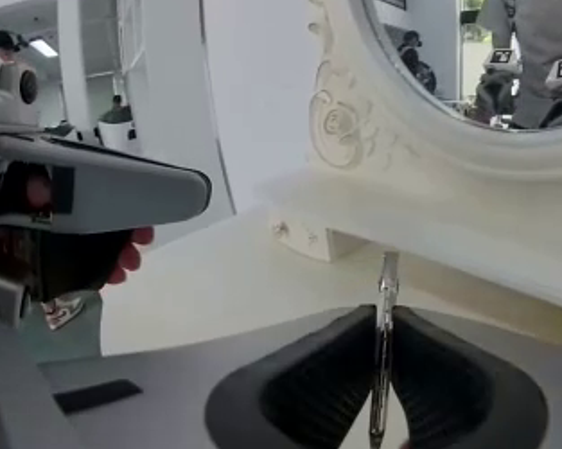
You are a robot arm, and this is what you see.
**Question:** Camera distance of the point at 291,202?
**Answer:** 40.1 centimeters

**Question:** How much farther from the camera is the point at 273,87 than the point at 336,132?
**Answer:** 29.1 centimeters

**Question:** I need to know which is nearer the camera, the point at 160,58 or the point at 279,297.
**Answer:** the point at 279,297

